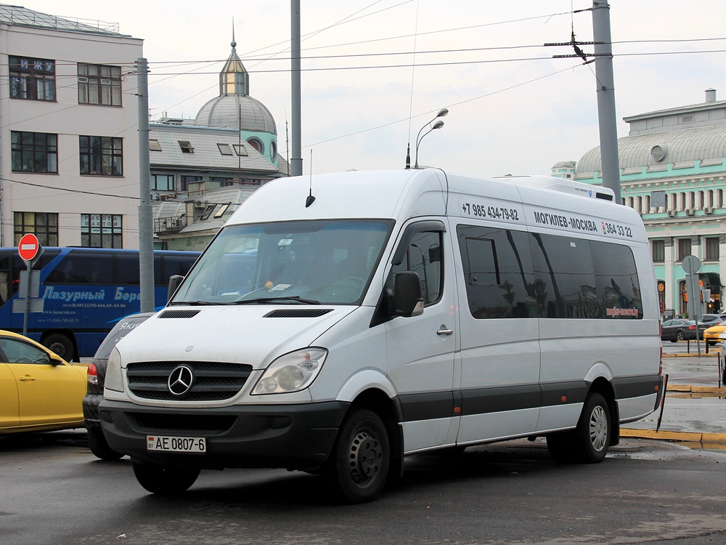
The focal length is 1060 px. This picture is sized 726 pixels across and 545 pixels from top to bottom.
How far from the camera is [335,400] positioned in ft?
23.8

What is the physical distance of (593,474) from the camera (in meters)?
9.61

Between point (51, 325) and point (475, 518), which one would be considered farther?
point (51, 325)

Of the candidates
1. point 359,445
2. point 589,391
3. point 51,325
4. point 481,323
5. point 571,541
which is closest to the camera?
point 571,541

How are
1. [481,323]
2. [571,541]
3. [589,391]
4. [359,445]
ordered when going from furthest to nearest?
[589,391] → [481,323] → [359,445] → [571,541]

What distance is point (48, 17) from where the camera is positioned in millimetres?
54109

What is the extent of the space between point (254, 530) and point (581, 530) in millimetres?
2084

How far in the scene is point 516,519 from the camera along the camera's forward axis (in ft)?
23.3

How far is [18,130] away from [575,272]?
42.7 meters

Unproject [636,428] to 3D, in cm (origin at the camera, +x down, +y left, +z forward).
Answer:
(205, -360, 1389)

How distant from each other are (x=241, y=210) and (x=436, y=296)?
6.22 ft

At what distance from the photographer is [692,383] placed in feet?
76.7

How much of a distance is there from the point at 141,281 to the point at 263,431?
1301cm

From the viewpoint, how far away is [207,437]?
7.19 metres

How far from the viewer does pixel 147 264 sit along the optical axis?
19660mm

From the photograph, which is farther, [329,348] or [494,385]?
[494,385]

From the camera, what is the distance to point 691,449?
39.0ft

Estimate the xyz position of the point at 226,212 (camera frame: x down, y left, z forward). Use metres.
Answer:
(-4.34, 9.91, 76.69)

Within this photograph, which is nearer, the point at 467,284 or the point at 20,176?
the point at 467,284

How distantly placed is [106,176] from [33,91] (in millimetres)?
5122

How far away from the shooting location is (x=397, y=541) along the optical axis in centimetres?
638

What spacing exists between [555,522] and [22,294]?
42.3ft

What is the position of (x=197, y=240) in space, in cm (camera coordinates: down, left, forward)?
(-228, 1199, 7659)
